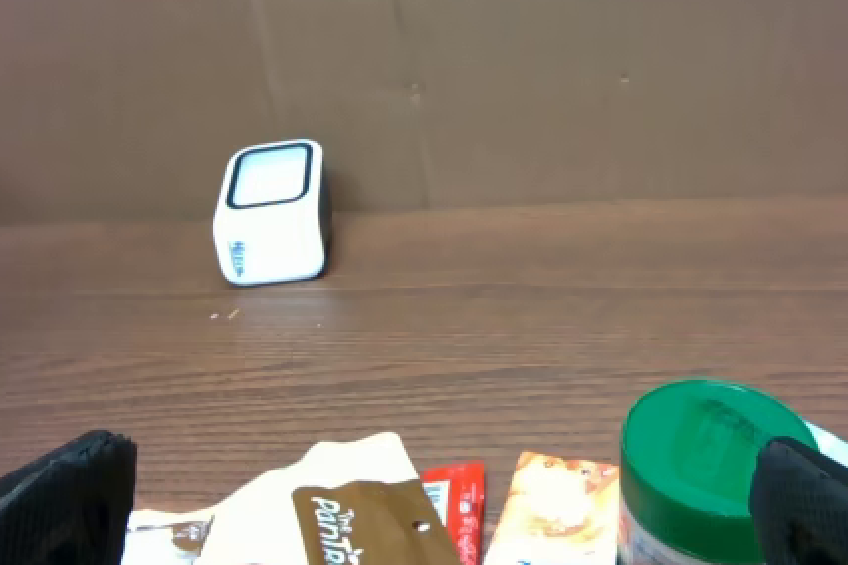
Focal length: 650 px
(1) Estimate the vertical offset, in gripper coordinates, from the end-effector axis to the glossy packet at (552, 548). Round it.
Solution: Down: 15 cm.
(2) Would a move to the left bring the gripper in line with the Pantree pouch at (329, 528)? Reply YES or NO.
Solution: YES.
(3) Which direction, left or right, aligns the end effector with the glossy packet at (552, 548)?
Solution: Right.
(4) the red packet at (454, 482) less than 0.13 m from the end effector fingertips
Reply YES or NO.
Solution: NO.
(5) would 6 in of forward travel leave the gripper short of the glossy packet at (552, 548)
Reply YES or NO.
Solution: NO.
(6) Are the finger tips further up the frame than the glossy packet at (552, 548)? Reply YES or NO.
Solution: YES.
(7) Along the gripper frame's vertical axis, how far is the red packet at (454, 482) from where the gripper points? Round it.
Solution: Down: 17 cm.
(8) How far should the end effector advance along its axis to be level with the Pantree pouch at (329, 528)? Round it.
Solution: 13 cm.
